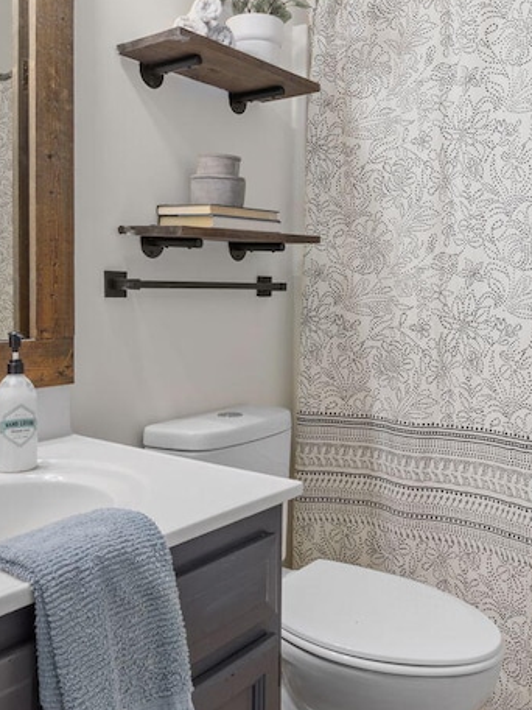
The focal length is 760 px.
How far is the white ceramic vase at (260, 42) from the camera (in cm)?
179.0
